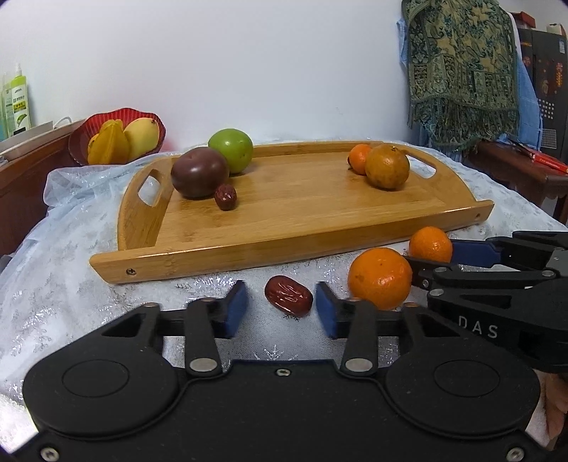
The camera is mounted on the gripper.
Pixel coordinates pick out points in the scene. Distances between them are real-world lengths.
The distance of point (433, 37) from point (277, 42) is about 476 mm.
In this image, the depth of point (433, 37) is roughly 546 mm.
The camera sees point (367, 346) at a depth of 69 mm.
